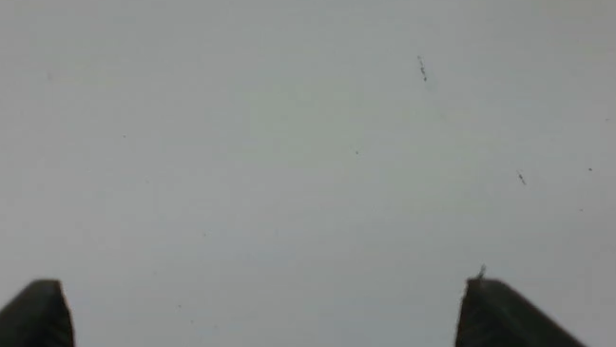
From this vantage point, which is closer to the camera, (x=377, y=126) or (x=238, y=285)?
(x=238, y=285)

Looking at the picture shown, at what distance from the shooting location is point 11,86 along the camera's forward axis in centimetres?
38.3

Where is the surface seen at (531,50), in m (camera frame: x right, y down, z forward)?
(0.094, -0.052, 0.369)

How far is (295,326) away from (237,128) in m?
0.10

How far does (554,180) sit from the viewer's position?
31.7cm

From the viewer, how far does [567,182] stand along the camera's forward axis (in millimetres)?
316

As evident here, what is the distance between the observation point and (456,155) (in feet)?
1.08

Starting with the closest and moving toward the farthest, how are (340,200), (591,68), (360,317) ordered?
(360,317)
(340,200)
(591,68)

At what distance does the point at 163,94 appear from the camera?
1.212 feet

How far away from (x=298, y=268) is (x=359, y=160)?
56 mm

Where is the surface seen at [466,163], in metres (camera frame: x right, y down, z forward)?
(0.059, -0.004, 0.326)

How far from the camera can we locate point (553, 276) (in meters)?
0.29

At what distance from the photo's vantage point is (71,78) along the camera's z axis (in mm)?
382

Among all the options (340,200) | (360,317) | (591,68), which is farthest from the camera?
(591,68)

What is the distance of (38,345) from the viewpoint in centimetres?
9.9

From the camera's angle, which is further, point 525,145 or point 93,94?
point 93,94

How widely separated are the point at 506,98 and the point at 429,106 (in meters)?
0.03

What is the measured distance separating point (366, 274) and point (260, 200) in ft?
0.17

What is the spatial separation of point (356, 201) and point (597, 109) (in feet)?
0.34

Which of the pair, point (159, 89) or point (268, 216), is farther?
point (159, 89)

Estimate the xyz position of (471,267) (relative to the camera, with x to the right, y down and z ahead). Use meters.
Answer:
(0.054, 0.031, 0.292)

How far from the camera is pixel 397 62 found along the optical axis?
0.37m
